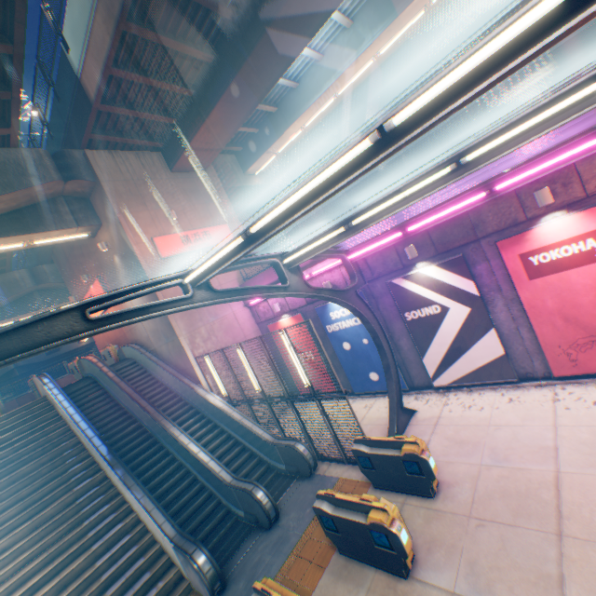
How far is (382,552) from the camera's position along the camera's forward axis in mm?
5852

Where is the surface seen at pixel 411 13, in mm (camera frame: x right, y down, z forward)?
(4624, -11628, 12180)

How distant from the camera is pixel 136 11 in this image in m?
9.17

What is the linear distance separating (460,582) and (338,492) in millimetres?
2549

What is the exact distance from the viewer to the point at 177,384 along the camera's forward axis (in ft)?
45.6

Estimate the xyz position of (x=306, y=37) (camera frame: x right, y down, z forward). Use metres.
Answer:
(0.32, -9.51, 10.88)

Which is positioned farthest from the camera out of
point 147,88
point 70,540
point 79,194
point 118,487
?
point 79,194

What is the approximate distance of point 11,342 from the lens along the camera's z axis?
4.09m

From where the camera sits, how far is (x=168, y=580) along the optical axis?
25.1ft

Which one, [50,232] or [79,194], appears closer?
[50,232]

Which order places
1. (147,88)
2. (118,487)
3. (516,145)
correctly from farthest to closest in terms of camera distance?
(147,88) > (118,487) > (516,145)

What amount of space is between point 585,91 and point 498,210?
4.78 meters

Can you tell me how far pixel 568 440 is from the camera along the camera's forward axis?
6.88 meters

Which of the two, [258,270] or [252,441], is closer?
[252,441]

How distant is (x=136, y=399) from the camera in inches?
482

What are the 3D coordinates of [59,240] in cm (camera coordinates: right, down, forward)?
(-1104, -265, 1377)

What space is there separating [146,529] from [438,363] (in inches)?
420

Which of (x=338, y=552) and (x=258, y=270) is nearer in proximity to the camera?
(x=338, y=552)

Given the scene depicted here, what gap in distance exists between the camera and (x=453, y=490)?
698 centimetres

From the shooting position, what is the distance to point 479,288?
30.3 ft

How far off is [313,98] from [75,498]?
63.1 feet

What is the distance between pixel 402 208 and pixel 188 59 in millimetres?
11103

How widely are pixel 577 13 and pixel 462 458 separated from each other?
28.4ft
